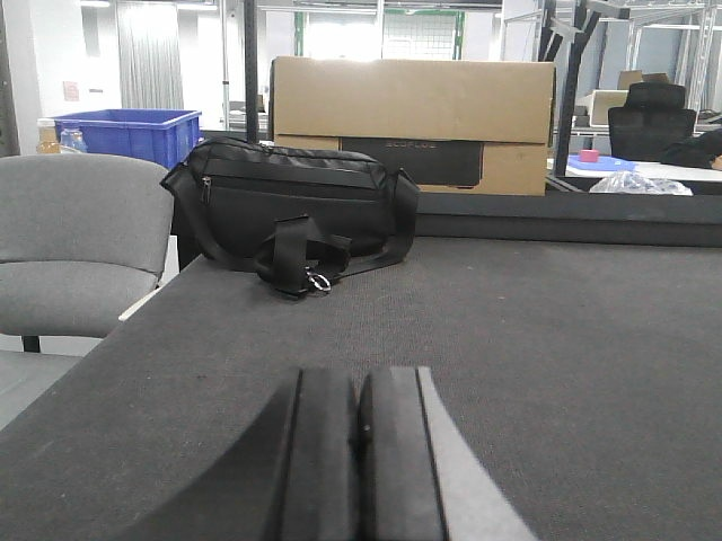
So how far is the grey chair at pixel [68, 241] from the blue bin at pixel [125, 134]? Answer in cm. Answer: 37.6 cm
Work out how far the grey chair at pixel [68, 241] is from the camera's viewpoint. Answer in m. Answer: 1.178 m
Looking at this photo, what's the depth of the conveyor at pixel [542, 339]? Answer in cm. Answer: 54.8 cm
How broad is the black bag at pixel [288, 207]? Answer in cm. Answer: 33.3 cm
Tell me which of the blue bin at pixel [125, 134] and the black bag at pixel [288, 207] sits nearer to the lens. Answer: the black bag
